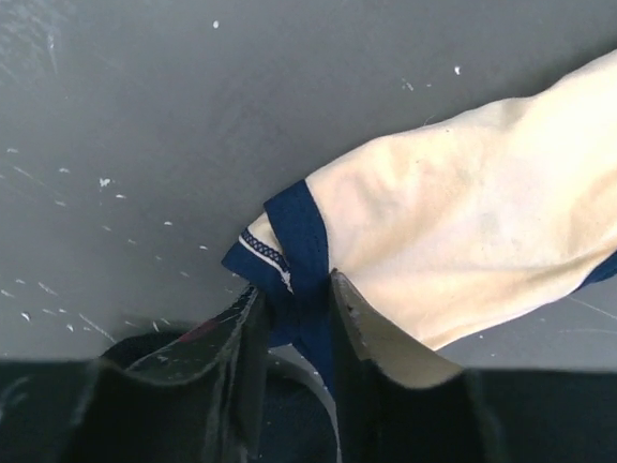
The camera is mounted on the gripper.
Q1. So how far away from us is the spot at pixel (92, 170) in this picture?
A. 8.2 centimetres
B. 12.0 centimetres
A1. B

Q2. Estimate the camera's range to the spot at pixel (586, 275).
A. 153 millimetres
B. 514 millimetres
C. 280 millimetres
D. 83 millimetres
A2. A

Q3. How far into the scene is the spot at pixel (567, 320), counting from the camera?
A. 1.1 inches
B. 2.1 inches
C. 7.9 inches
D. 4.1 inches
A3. C

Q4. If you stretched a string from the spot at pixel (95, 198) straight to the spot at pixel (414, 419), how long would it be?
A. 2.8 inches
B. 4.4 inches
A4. B

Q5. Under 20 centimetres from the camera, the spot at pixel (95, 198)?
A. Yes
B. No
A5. A

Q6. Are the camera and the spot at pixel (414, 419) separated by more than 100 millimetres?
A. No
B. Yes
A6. A

